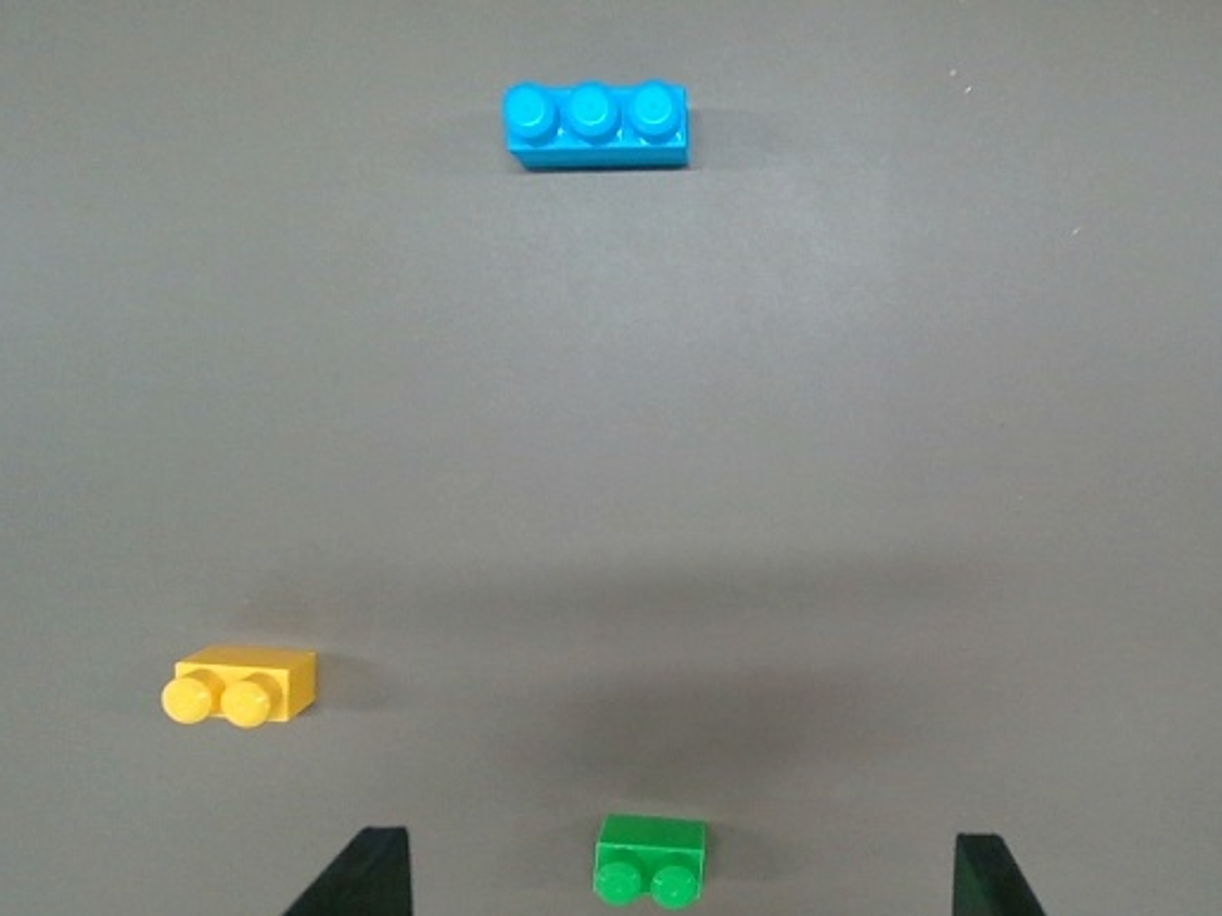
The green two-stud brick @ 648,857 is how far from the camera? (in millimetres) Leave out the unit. 530
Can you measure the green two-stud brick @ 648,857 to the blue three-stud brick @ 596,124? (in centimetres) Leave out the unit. 40
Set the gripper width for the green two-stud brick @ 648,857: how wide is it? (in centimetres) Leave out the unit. 6
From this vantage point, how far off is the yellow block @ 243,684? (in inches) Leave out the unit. 19
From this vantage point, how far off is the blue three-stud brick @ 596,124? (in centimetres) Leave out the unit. 46
